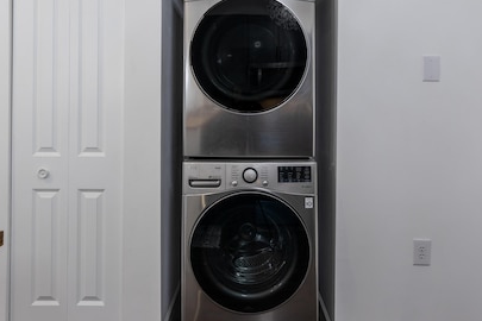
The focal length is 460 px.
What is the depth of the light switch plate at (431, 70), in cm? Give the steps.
Opposite edges: (431, 55), (431, 82)
Actual size ~ 12.9 cm
Size in pixels = 82 - 55 = 27 px
Distance = focal length * actual size / size in pixels = 460 * 12.9 / 27 = 219.8 cm
